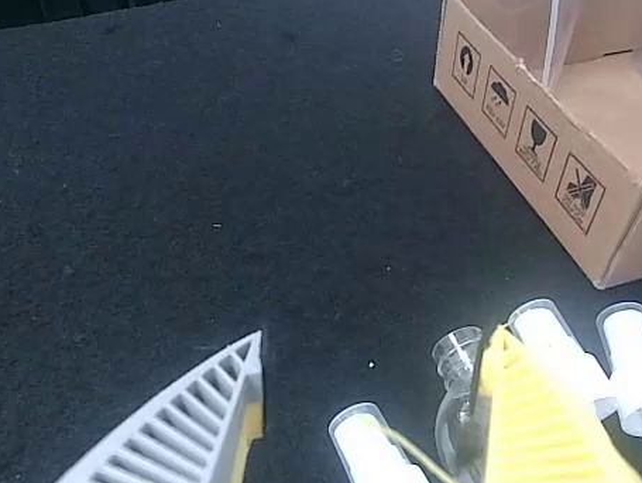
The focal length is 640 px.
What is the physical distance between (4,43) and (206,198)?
19.6 cm

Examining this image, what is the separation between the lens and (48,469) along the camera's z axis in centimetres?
20.2

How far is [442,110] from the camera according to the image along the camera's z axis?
1.068ft

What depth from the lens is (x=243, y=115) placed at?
0.33 metres

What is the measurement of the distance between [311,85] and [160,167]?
9.5 cm

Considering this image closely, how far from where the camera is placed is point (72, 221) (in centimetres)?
28.0

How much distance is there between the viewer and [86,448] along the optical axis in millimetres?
206

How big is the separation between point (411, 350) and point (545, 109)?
0.337 ft

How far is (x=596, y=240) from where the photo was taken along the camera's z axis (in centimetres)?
23.0

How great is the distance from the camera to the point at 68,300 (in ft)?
0.82

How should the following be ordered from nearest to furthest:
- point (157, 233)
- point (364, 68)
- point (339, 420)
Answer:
point (339, 420) → point (157, 233) → point (364, 68)

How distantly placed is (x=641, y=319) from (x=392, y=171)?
0.411 feet

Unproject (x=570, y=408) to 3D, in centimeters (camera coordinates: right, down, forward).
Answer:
(4.2, 2.8, 10.8)

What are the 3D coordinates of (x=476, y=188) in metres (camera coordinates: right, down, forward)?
(0.069, -0.024, 0.284)

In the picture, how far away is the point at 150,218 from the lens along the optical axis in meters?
0.28

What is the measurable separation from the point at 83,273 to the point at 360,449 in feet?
0.44

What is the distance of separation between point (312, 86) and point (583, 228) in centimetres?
16.9

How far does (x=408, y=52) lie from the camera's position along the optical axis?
1.197 ft

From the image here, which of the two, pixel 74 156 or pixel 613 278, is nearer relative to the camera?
pixel 613 278

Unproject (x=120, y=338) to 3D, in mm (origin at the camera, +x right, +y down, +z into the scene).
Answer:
(-73, 35, 235)

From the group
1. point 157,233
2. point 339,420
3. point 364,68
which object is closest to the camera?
point 339,420

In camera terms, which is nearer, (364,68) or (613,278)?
(613,278)

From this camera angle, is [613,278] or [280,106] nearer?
[613,278]
